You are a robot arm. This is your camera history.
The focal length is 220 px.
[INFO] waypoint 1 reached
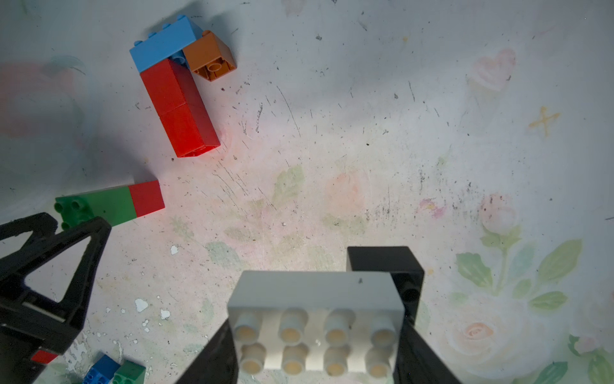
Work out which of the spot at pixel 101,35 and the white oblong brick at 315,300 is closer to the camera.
white oblong brick at 315,300
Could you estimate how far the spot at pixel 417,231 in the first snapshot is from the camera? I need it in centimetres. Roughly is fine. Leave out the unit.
24
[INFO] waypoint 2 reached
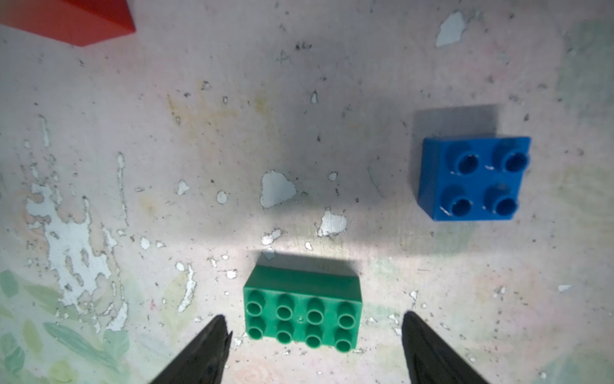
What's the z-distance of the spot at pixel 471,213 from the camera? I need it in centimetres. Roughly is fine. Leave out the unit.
9
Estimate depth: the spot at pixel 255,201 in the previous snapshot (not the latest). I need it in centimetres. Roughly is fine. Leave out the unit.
25
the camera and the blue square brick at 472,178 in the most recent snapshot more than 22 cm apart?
Nope.
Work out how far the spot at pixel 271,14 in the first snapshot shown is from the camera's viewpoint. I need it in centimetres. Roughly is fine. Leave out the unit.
21
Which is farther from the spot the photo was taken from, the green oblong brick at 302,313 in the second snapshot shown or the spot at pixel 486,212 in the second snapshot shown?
green oblong brick at 302,313 in the second snapshot shown
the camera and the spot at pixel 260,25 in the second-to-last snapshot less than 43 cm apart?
Yep.
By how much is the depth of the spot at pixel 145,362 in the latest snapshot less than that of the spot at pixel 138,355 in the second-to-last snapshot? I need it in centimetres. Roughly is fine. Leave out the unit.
14
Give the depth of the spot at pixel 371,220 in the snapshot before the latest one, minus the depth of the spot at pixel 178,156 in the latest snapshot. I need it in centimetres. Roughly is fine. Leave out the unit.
12
